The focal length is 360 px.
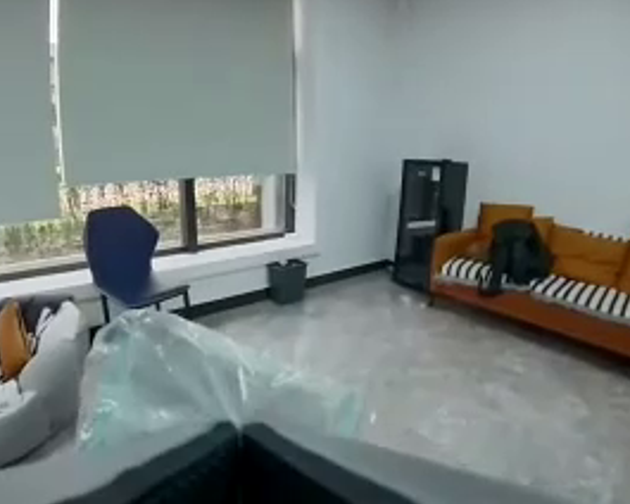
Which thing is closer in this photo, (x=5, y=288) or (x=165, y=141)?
(x=5, y=288)

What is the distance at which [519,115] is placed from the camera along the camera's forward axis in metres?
2.58

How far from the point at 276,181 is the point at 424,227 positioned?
1.27m

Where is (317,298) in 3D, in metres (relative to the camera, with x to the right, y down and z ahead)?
(0.025, 0.365, 2.848)

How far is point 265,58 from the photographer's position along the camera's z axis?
2502mm

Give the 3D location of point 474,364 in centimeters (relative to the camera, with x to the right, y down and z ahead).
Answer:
(90.2, 62.1, 196.2)

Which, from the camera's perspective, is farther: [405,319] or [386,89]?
[386,89]

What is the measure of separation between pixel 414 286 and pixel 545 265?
3.766 ft

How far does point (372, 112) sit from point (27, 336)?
305.6 centimetres

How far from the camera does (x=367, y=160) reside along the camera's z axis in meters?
3.19

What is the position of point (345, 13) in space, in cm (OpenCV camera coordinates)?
(33.1, -199.4, 273.8)

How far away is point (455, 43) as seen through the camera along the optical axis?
9.213 ft

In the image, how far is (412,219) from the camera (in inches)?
119.15

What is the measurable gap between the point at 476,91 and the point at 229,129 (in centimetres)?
201.7

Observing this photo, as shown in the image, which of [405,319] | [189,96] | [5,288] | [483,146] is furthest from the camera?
[483,146]

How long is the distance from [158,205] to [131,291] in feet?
2.83

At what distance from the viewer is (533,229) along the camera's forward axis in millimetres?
2195

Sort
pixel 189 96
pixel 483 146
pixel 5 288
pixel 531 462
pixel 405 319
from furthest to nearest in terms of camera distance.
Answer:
pixel 483 146
pixel 405 319
pixel 189 96
pixel 5 288
pixel 531 462

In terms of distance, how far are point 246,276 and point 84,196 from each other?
1265 millimetres

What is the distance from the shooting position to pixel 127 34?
71.23 inches

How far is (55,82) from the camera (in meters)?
1.60

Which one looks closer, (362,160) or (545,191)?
(545,191)

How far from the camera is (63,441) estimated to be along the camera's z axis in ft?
3.72
